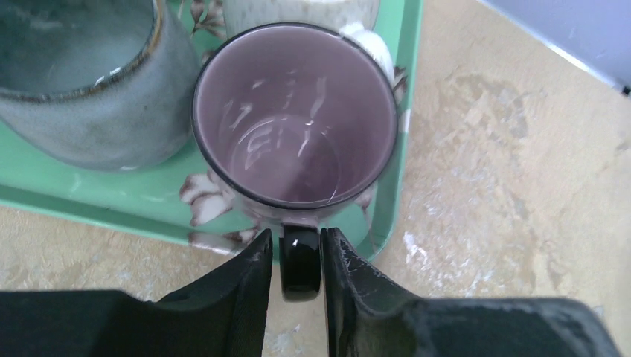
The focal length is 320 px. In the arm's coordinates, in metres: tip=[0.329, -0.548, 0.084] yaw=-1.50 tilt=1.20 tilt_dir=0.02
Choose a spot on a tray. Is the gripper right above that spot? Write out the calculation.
Tray: pixel (128, 202)
Spot straight below the gripper: (303, 235)
Gap right in the image ≈ -0.101 m
Gap up in the image ≈ 0.026 m
Image right, in the arm's axes = (cos(yaw), sin(yaw)) = (cos(-1.50), sin(-1.50)) = (0.071, -0.997)
Image up, in the arm's axes = (-sin(yaw), cos(yaw)) = (0.997, 0.071)
Move = gap right × image right + gap up × image up = -0.101 × (0.071, -0.997) + 0.026 × (0.997, 0.071) = (0.019, 0.103) m
Target = tip + move = (0.329, -0.548) + (0.019, 0.103) = (0.348, -0.445) m
Length of the move = √(0.019² + 0.103²) = 0.105 m
Lined up (within 0.02 m)? 0.105 ≥ 0.02, so no
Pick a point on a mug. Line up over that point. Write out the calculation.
Mug: pixel (296, 123)
Spot straight below the gripper: (303, 235)
Gap right in the image ≈ -0.005 m
Gap up in the image ≈ 0.056 m
Image right, in the arm's axes = (cos(yaw), sin(yaw)) = (cos(-1.50), sin(-1.50)) = (0.071, -0.997)
Image up, in the arm's axes = (-sin(yaw), cos(yaw)) = (0.997, 0.071)
Move = gap right × image right + gap up × image up = -0.005 × (0.071, -0.997) + 0.056 × (0.997, 0.071) = (0.055, 0.009) m
Target = tip + move = (0.329, -0.548) + (0.055, 0.009) = (0.384, -0.539) m
Length of the move = √(0.055² + 0.009²) = 0.056 m
Lined up before moving (within 0.02 m)? 0.056 ≥ 0.02, so no
